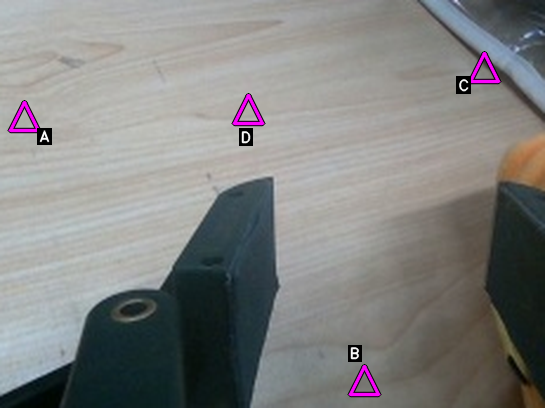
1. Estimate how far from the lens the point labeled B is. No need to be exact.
14 centimetres
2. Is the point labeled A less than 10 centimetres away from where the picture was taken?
Nope
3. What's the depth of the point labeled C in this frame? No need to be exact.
23 centimetres
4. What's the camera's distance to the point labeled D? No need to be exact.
20 centimetres
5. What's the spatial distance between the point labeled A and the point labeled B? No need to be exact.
15 centimetres
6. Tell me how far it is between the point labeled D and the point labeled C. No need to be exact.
12 centimetres
